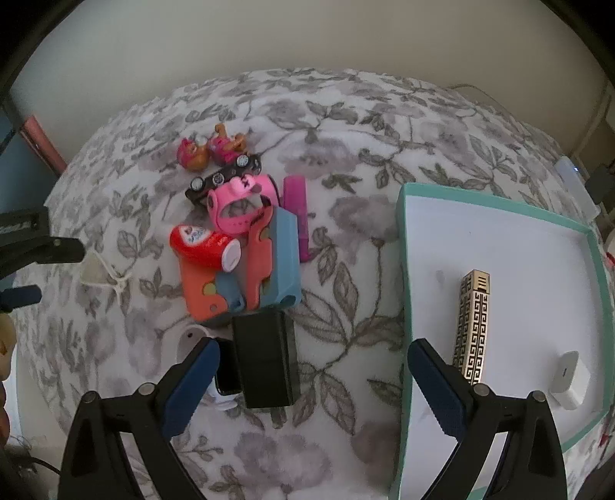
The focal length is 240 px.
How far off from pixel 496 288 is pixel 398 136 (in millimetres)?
185

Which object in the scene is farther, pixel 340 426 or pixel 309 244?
pixel 309 244

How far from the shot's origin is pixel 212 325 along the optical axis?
14.9cm

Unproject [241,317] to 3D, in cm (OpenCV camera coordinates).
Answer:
(-3.6, 2.4, 11.7)

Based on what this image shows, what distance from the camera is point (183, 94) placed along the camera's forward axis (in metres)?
0.34

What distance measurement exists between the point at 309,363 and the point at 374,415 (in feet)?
0.18

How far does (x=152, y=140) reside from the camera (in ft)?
0.91

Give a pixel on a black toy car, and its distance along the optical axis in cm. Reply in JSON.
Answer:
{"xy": [223, 177], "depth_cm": 17.6}

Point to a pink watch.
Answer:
[240, 204]

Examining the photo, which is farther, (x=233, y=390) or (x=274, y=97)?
(x=274, y=97)

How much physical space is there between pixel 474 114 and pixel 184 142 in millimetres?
405

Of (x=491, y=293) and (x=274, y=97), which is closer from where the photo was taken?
(x=491, y=293)

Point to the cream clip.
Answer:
(96,271)

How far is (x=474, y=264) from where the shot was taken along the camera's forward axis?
0.16 metres

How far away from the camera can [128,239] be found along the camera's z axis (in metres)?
0.20

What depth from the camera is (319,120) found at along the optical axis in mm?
237

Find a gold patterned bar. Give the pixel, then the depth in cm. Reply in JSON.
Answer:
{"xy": [473, 327], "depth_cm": 12.0}

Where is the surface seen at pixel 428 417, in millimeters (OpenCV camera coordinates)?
(76, 96, 120)

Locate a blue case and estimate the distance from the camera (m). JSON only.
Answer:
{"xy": [283, 262], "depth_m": 0.139}

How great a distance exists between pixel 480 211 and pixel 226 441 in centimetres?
26.9

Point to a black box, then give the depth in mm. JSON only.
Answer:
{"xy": [265, 358], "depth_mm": 111}

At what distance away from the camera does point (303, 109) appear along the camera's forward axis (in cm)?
25.0

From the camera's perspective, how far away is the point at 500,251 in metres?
0.16
